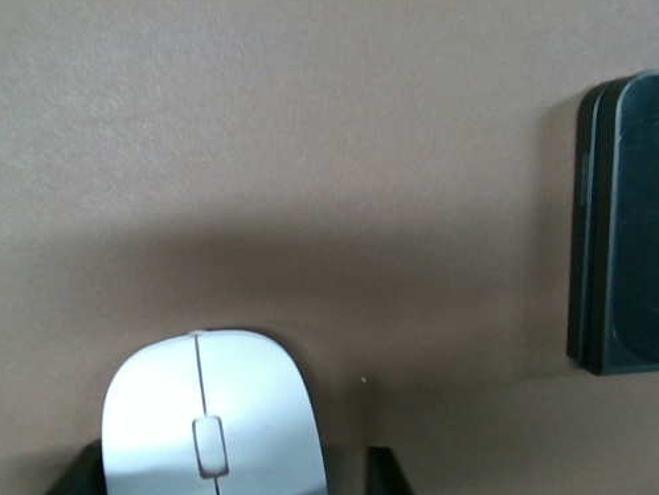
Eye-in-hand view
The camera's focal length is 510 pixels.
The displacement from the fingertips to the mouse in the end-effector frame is 0.2 inches left, 0.8 inches up and 1.2 inches back.
